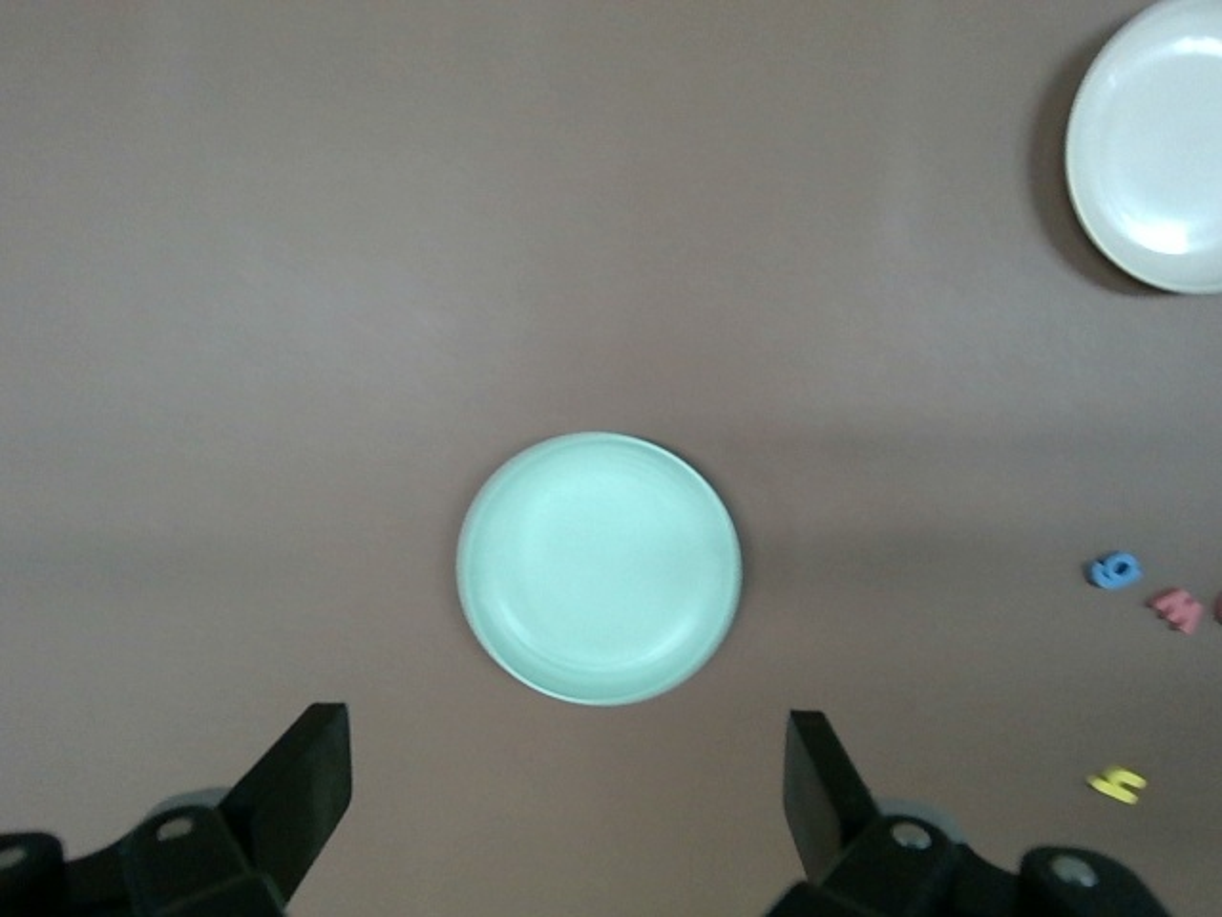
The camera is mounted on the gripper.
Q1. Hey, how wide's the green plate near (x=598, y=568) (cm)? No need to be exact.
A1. 20 cm

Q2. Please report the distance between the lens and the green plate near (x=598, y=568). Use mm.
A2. 552 mm

